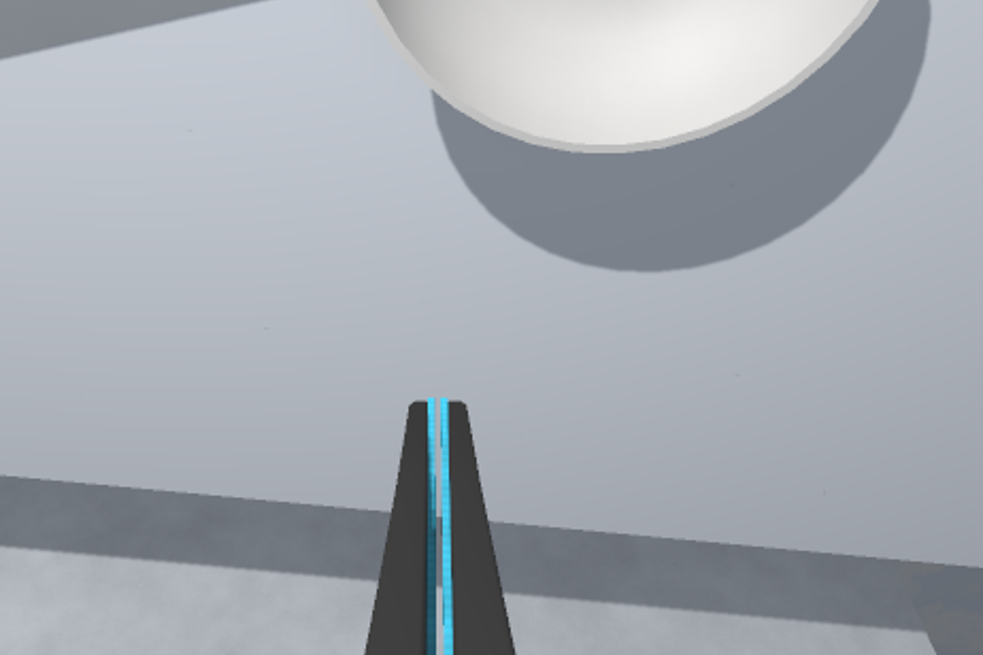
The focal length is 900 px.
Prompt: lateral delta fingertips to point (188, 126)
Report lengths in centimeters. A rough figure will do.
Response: For point (188, 126): 9 centimeters left.

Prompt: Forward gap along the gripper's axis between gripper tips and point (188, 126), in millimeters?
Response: 222 millimeters ahead.

